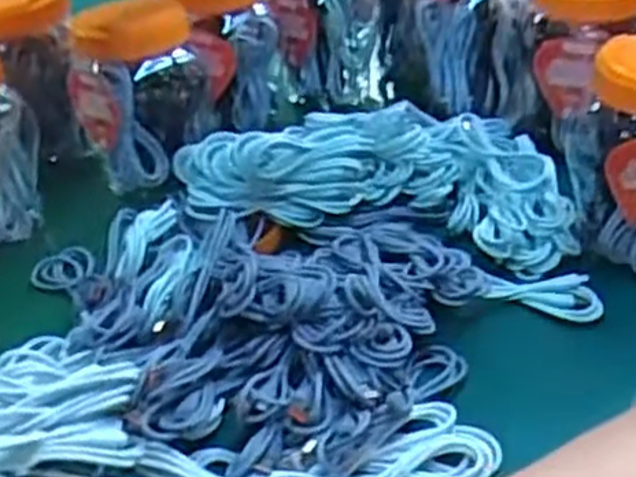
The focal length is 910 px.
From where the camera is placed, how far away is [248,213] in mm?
720

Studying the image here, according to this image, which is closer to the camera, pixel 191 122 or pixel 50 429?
pixel 50 429

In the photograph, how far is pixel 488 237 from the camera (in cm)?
68.8

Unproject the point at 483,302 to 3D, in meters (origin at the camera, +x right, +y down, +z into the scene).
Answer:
(0.119, 0.046, 0.645)

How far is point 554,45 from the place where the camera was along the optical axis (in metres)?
0.786

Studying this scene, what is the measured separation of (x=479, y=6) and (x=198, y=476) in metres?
0.546

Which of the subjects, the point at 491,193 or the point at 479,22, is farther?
the point at 479,22

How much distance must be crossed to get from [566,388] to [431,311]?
0.138m

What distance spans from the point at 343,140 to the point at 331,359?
257 mm

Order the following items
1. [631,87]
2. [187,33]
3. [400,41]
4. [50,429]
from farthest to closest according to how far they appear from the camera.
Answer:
[400,41] → [187,33] → [631,87] → [50,429]

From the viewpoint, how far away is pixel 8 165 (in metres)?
0.761

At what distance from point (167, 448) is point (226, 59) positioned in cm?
44.6

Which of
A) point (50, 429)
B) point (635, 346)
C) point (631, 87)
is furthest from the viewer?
point (635, 346)

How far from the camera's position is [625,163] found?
2.042 feet

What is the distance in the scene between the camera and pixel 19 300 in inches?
32.50

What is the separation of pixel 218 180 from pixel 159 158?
0.406 ft

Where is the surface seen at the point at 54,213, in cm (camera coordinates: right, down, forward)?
(-25.6, -2.4, 89.4)

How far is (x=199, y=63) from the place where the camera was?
0.825 metres

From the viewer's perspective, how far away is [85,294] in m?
0.687

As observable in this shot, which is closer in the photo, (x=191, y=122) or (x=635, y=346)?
(x=635, y=346)

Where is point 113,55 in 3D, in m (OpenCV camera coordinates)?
(-0.168, -0.150, 0.762)

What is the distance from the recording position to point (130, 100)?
0.770 meters

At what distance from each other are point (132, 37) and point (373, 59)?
310 millimetres
